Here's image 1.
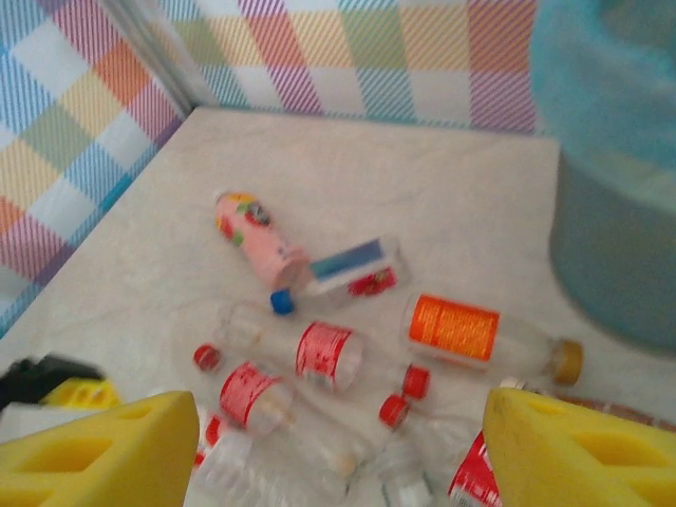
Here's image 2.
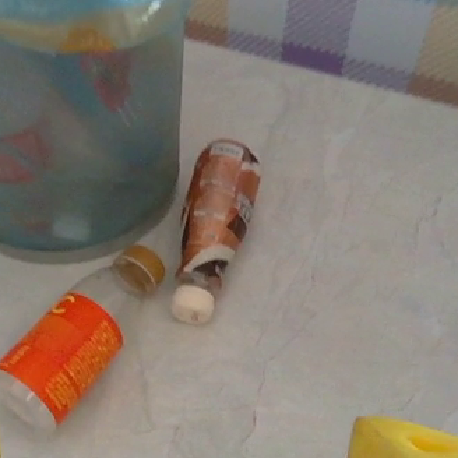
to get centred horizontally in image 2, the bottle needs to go right.
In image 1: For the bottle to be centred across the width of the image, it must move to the left.
